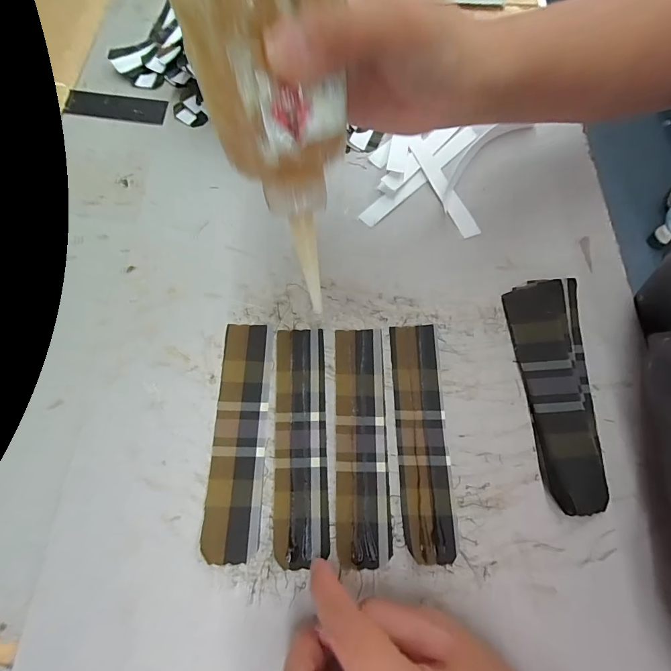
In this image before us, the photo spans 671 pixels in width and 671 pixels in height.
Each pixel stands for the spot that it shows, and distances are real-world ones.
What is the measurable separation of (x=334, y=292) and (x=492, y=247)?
0.126 metres

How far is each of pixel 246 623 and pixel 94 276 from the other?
0.241m

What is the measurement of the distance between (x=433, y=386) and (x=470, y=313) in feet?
0.201

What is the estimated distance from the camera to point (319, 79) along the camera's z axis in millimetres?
153

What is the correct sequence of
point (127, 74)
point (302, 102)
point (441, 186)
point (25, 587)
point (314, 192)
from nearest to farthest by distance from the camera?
point (302, 102)
point (314, 192)
point (25, 587)
point (441, 186)
point (127, 74)

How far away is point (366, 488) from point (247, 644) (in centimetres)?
9.8

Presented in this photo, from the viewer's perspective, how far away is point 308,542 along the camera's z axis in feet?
0.704

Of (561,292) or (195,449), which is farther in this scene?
(561,292)

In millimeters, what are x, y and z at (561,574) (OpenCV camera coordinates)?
(124, 132, 208)

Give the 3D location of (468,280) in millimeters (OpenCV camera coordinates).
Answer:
(98, -40, 280)

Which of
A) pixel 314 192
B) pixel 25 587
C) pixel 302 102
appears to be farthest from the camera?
pixel 25 587

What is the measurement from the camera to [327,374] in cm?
25.1

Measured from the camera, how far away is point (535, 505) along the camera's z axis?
222mm

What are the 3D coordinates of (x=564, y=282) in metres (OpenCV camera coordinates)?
(0.164, -0.038, 0.271)

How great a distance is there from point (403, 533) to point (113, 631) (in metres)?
0.160

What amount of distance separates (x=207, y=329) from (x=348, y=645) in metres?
0.192

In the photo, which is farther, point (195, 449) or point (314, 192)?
point (195, 449)

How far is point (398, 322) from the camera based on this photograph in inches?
10.50

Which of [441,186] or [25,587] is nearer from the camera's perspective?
[25,587]

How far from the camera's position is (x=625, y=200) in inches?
46.36

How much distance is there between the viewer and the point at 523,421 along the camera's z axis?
24.1cm

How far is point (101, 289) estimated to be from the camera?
0.267 metres

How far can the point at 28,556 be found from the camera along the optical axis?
20.6cm
